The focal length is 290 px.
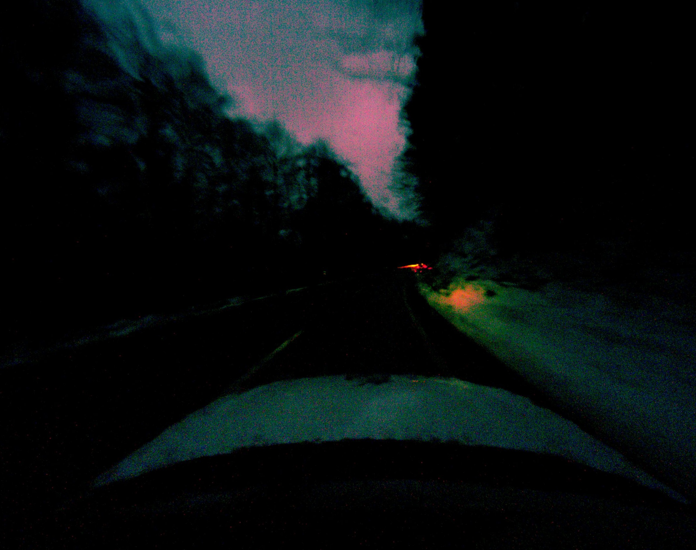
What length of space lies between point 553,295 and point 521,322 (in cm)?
210

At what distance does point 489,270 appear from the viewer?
9347mm

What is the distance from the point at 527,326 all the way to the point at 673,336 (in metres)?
2.23

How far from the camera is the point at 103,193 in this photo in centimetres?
1239

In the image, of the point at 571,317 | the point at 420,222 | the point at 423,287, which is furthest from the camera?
the point at 420,222

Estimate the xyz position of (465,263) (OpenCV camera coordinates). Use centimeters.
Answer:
(476, -47, 1124)

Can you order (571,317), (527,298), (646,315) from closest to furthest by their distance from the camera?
(646,315) < (571,317) < (527,298)

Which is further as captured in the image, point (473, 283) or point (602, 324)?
point (473, 283)

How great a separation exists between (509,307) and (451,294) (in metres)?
2.67

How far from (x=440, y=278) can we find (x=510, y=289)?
3874 millimetres

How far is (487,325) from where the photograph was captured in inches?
260

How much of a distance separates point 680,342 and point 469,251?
27.0 feet

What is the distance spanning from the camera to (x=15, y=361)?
5.42 m

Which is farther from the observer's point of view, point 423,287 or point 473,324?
point 423,287

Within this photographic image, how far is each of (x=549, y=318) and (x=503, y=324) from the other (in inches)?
36.1

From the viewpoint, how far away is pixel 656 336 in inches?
154

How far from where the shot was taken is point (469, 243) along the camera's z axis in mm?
12262

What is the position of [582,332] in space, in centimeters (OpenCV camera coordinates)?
(417, 100, 489)

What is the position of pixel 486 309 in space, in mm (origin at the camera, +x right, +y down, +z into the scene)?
(4066, 987, 8147)

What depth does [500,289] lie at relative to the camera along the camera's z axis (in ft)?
30.8

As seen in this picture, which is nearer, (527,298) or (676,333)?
(676,333)

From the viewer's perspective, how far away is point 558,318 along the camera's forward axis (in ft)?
19.4

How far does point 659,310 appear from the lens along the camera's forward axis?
469 centimetres
